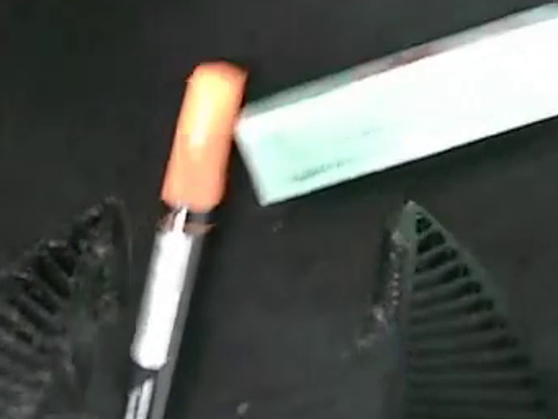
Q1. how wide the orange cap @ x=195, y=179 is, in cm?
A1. 1.0 cm.

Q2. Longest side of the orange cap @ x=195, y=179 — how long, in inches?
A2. 1.1 in.

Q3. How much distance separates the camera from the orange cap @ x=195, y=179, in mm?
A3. 137 mm.

